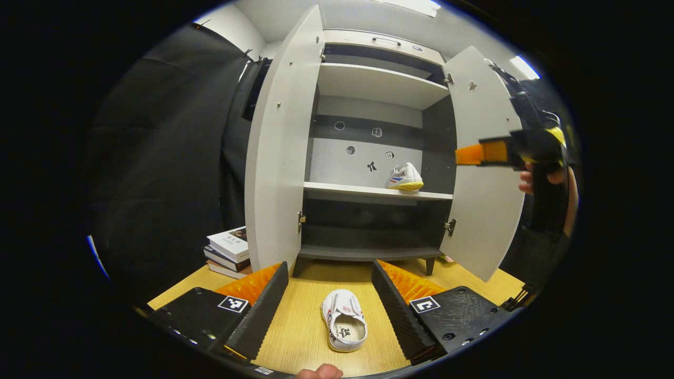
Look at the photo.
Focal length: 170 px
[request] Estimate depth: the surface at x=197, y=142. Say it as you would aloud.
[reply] Sixty centimetres.
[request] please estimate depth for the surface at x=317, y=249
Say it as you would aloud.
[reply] Forty-four centimetres.
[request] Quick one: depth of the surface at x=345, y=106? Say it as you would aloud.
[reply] Sixty-three centimetres.
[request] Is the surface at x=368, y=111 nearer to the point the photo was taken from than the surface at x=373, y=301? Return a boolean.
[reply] False
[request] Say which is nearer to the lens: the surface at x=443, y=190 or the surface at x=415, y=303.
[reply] The surface at x=415, y=303.
